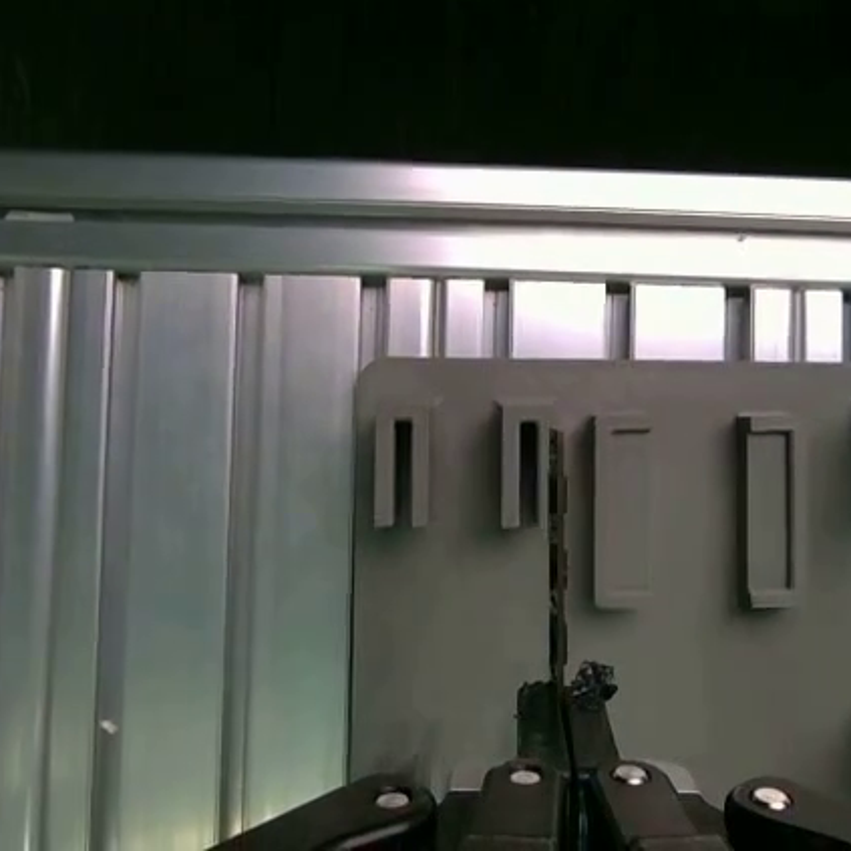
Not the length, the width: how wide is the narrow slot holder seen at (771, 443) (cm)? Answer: 2.0 centimeters
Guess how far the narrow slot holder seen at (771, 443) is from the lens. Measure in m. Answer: 0.244 meters
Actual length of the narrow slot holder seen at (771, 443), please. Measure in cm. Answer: 5.9 centimeters
